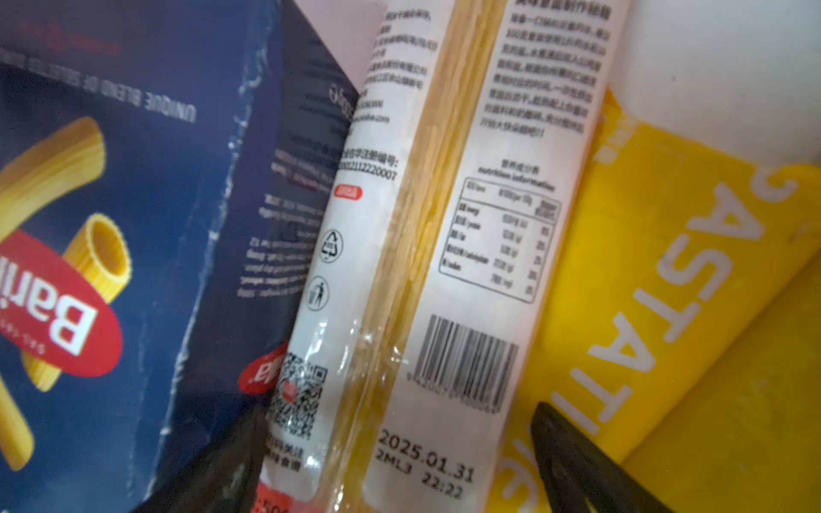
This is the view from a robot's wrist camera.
the outer yellow packet located at (694, 232) offset above or below gripper aim (wrist camera) ... Up: 5.5 centimetres
the outer yellow packet located at (694, 232) forward separation from the gripper tips along the gripper's axis ... 1.7 centimetres
lateral and vertical gripper move to the wide Barilla rigatoni box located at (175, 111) ... Left: 5.5 centimetres, up: 8.5 centimetres
the wide Barilla rigatoni box offset from fingertips along pointing direction ... 2.1 centimetres
L/R offset from the jaws to the outer yellow packet located at (694, 232) ... Right: 9.1 centimetres
